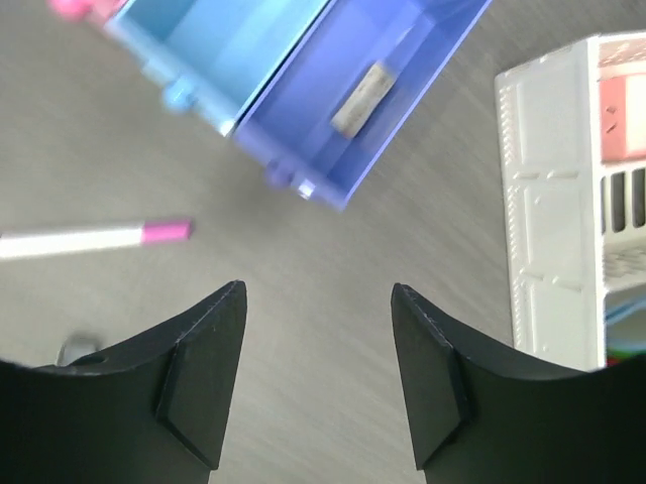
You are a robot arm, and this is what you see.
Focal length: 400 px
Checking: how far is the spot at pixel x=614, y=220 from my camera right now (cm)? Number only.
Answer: 36.2
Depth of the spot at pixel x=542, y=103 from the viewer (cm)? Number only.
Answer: 27.6
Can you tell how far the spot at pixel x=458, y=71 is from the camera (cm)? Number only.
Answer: 31.1
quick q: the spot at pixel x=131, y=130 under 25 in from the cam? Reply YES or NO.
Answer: YES
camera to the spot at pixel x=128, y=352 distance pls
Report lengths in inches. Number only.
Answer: 3.1
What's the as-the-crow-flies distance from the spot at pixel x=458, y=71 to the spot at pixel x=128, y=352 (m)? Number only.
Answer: 0.316
